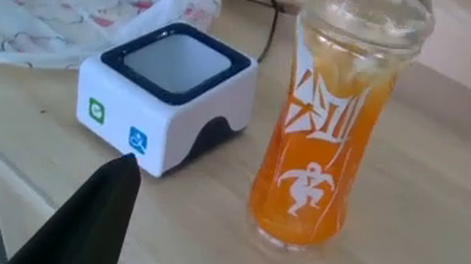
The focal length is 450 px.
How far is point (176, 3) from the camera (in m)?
0.472
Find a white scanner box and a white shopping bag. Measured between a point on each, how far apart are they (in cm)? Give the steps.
White scanner box: at (165, 87), depth ~ 33.8 cm
White shopping bag: at (31, 3), depth ~ 51.0 cm
Difference in the image plane ~ 24.2 cm
Depth difference = 51.0 - 33.8 = 17.2 cm
Distance = sqrt(difference in the image plane**2 + depth difference**2) = sqrt(24.2**2 + 17.2**2) = 29.7 cm
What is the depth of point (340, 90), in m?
0.227
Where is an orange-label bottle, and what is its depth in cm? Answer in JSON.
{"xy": [343, 76], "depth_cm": 22.2}
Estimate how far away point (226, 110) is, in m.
0.372
